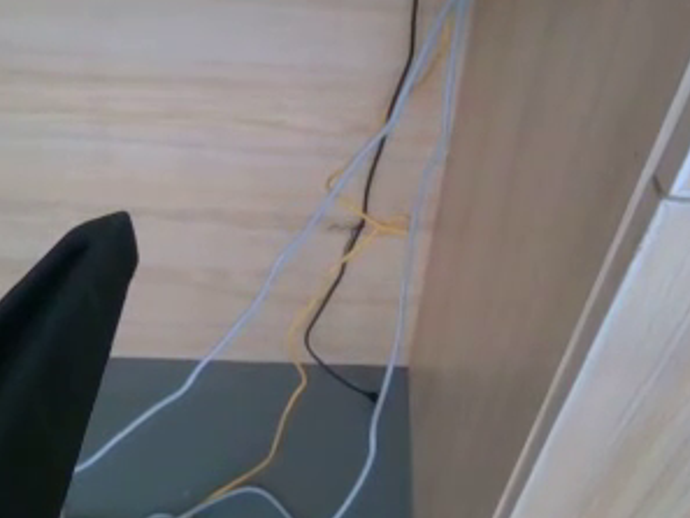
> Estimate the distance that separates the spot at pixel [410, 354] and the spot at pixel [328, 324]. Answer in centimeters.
Around 13 cm.
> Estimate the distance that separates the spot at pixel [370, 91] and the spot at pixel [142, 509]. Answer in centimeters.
Around 62 cm.
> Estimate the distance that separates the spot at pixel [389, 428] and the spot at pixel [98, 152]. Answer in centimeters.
Around 54 cm.
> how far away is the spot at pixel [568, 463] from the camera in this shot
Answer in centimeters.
Around 48 cm.
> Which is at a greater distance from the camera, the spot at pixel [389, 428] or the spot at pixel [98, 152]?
The spot at pixel [389, 428].
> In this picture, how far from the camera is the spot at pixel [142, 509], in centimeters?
Around 105 cm.
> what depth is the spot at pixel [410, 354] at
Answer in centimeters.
Around 116 cm.
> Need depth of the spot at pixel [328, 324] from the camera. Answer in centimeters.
Around 112 cm.
